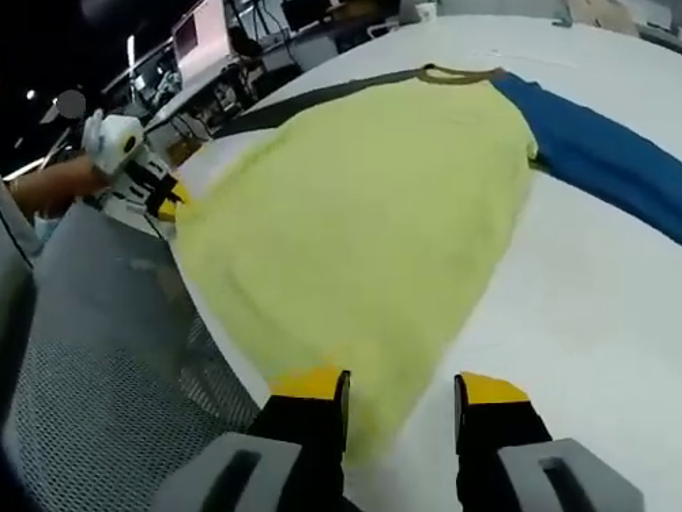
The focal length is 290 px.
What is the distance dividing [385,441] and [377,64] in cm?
62.3

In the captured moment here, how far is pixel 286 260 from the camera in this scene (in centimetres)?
22.5

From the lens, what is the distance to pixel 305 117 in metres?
0.398

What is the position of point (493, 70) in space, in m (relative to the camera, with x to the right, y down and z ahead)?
(0.205, -0.265, 0.301)

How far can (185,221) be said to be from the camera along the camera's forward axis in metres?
0.354

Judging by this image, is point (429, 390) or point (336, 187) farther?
point (336, 187)

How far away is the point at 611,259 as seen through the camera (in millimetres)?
117

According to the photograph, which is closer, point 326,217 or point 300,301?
point 300,301

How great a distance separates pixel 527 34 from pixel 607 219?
2.116ft

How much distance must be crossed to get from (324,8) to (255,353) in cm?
323.6

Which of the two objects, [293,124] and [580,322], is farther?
[293,124]

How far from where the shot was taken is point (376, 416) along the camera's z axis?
0.428 ft

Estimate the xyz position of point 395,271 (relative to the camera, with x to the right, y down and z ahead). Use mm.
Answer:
(34, 10, 179)

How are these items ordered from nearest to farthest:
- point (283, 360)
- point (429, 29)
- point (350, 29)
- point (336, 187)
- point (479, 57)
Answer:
point (283, 360)
point (336, 187)
point (479, 57)
point (429, 29)
point (350, 29)

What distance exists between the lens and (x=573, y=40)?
1.161 ft

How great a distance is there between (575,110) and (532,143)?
0.344 feet

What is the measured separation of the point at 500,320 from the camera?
13.3 cm

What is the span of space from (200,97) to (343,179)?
0.564 m

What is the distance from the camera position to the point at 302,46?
197.4cm

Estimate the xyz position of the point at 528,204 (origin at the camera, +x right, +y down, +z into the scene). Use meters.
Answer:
(0.129, -0.035, 0.166)

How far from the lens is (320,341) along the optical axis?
170mm

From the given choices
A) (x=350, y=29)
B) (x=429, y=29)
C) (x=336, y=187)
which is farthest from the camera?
(x=350, y=29)

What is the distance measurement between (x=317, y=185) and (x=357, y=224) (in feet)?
0.251
